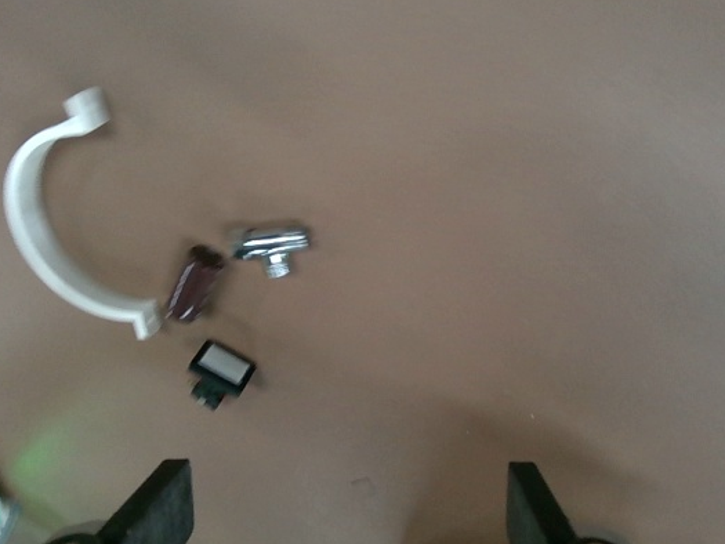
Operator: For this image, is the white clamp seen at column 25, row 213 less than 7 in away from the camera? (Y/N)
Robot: N
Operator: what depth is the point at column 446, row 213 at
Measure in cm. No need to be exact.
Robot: 39 cm
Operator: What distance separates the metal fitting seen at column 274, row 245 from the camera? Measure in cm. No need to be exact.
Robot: 41 cm
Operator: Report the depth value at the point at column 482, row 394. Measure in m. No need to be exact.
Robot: 0.46 m
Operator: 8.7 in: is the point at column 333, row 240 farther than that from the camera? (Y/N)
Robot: Y
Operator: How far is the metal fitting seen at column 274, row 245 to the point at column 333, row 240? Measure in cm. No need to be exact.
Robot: 5 cm
